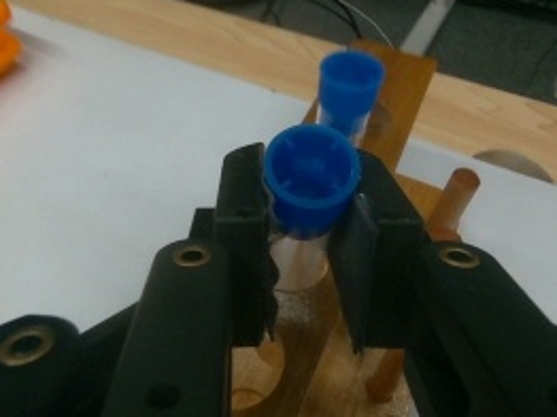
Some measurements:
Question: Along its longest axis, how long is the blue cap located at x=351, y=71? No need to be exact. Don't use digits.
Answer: Two centimetres.

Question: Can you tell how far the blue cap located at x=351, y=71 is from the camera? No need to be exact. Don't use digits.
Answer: Twelve centimetres.

